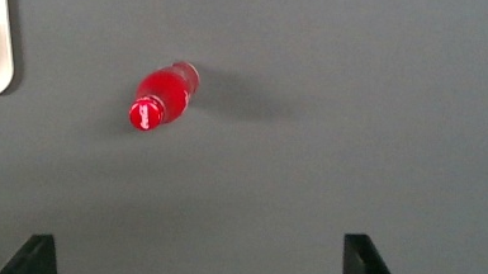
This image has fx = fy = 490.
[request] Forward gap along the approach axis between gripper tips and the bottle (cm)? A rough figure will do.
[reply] 29 cm
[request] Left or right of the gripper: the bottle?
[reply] left
